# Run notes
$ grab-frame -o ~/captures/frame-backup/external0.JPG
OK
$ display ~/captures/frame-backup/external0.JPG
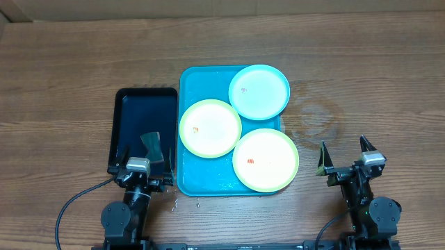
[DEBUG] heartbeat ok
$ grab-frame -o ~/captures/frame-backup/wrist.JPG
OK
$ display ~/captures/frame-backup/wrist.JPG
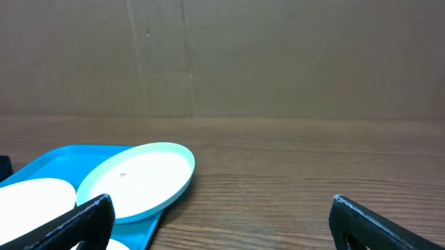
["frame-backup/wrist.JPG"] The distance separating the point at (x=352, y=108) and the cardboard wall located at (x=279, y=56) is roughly 23.1 cm.
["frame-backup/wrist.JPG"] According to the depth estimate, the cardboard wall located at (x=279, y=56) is 55.3 cm from the camera.
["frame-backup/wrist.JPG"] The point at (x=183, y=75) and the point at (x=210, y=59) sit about 8.5 cm from each other.
